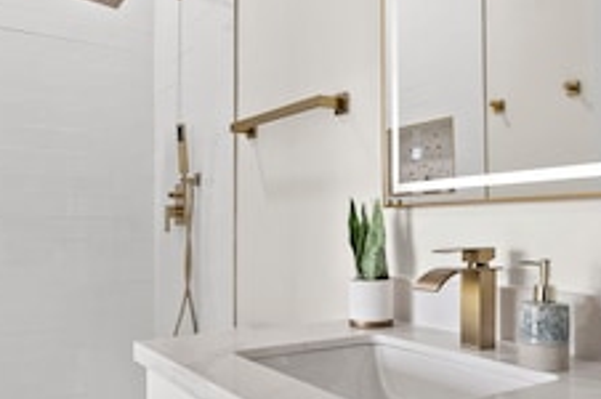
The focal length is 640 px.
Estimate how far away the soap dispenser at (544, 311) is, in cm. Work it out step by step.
Edges: (546, 258), (542, 371)
Real span ~ 15.9 cm
Apparent span = sqrt((546 - 542)**2 + (371 - 258)**2) = 113 px
Distance = focal length * real span / apparent span = 640 * 15.9 / 113 = 90.1 cm
